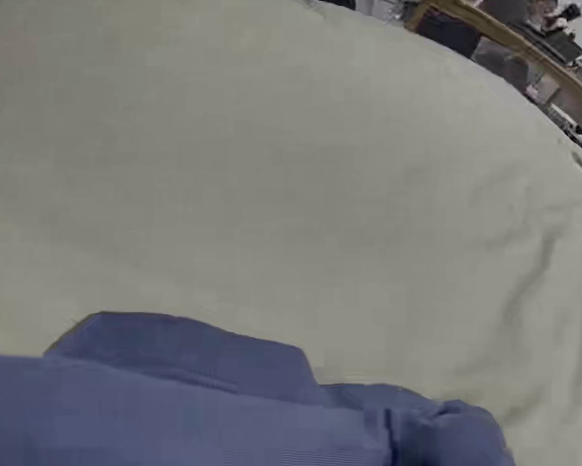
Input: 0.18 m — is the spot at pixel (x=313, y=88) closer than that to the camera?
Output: no
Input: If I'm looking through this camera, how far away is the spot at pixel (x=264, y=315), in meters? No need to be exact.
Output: It's about 0.14 m away.
